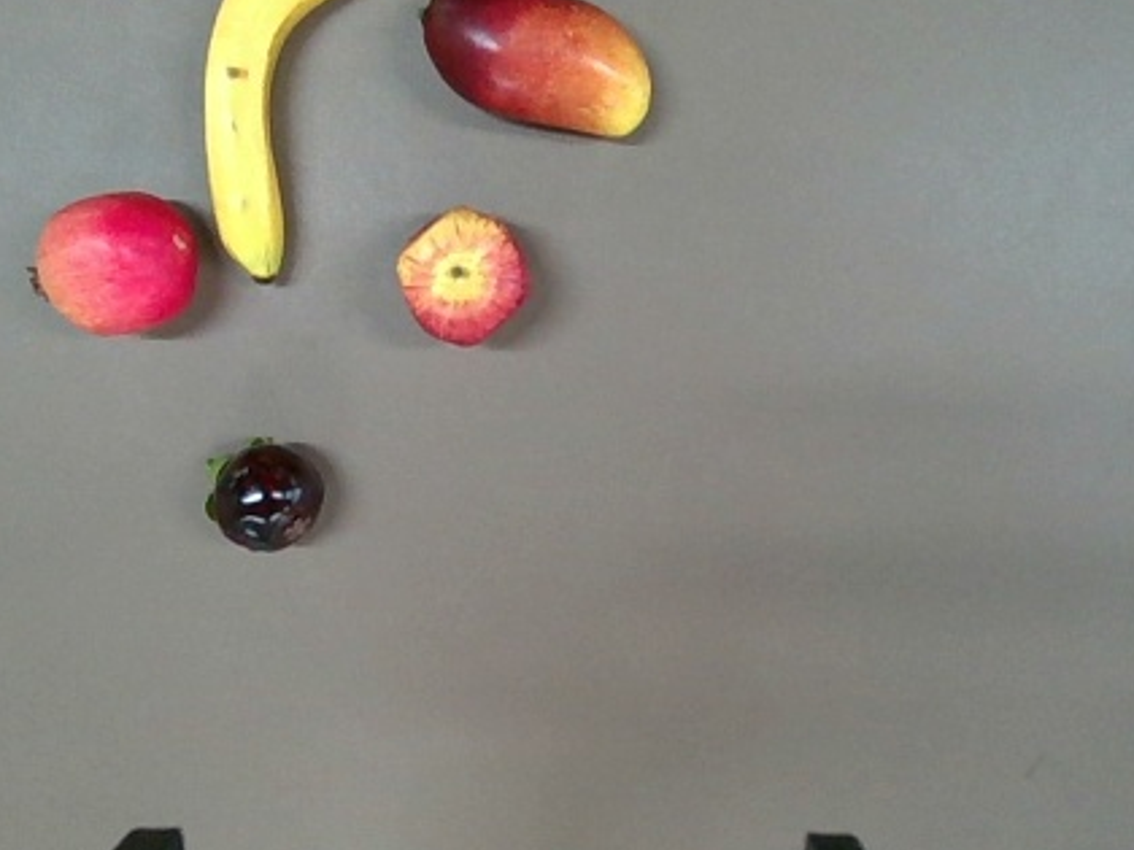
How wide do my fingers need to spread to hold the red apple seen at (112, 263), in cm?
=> 7.9 cm.
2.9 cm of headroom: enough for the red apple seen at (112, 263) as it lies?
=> No.
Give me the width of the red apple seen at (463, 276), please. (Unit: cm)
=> 6.5 cm.
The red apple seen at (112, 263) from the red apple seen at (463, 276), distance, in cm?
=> 17.6 cm.
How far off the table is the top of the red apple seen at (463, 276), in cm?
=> 6.5 cm.
